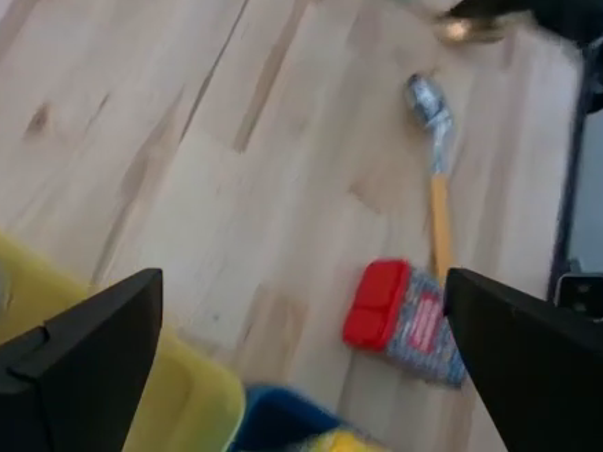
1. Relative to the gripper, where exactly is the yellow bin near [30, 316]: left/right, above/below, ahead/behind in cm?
Shift 15 cm left, 9 cm down and 12 cm forward.
